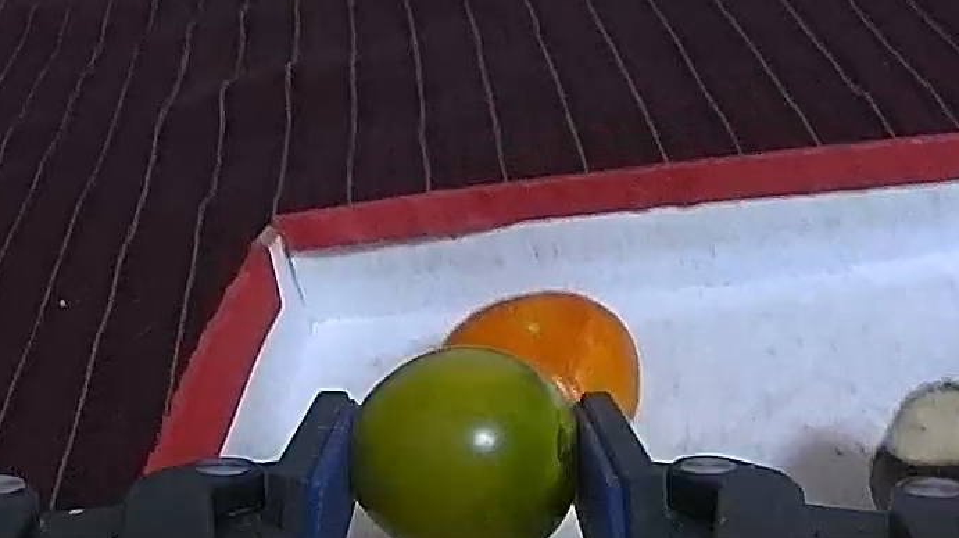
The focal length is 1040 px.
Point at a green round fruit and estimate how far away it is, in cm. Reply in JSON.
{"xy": [468, 454], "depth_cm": 13.1}
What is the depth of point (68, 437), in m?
0.251
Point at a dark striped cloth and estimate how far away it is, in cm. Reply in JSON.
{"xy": [197, 107], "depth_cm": 39.8}
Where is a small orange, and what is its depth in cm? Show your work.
Location: (558, 336)
Opposite edges: (483, 306), (640, 374)
Span in the image = sqrt((640 - 483)^2 + (374 - 306)^2) = 171 px
Physical span: about 3.6 cm
Distance = focal length * physical span / span in the image = 1040 * 3.6 / 171 = 21.9 cm
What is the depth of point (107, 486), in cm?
23.5
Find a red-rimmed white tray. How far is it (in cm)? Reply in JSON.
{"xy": [614, 204], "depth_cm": 25.4}
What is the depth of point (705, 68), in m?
0.362
